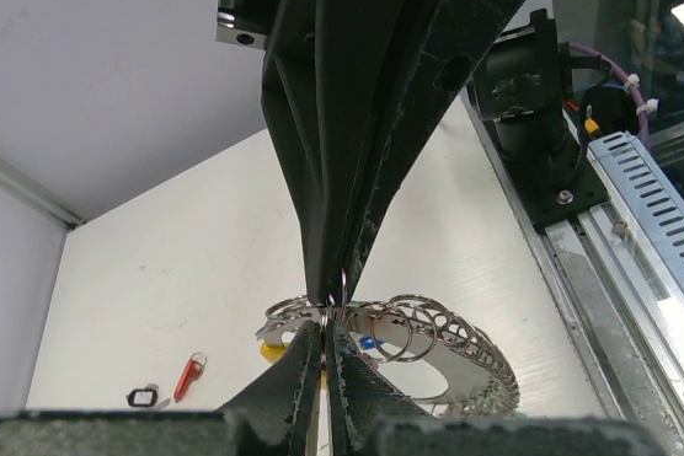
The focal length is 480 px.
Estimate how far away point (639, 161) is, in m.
0.443
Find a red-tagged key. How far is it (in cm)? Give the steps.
Position in the image: (196, 365)
Opposite edges: (178, 400), (201, 354)
Span in pixels = sqrt((201 - 178)**2 + (400 - 354)**2) = 51 px
Physical span ~ 5.8 cm
Depth = focal length * physical span / span in pixels = 480 * 5.8 / 51 = 54.6 cm
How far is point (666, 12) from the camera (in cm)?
51.4
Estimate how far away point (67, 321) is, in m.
0.741
